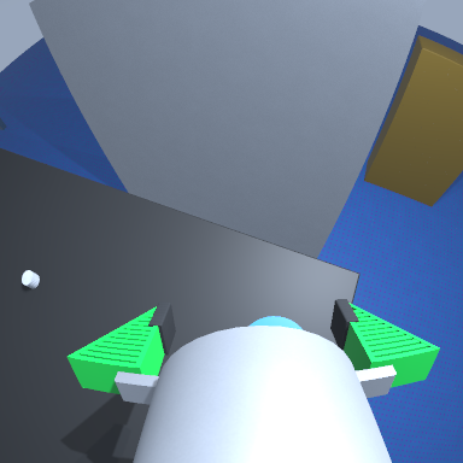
Is the cap at (x=30, y=279) beyond where the jaws end up after a 2 in advance along their pointing direction?
(a) No (b) Yes
b
How far is the point at (x=179, y=244) laterally from where the fingertips are?
(a) 3 in left (b) 3 in right
a
The cap at (x=30, y=279): left or right of the hand?
(a) left (b) right
a
